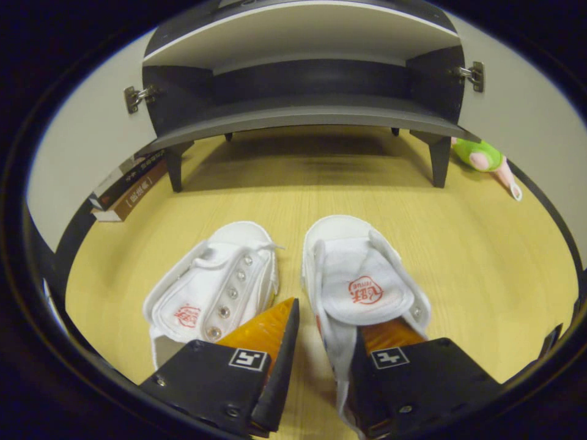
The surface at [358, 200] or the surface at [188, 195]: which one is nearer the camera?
the surface at [358, 200]

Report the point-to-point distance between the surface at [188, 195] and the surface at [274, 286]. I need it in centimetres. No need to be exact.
~25 cm

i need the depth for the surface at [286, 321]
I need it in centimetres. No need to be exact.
~11 cm

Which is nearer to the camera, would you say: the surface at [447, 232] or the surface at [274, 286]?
the surface at [274, 286]

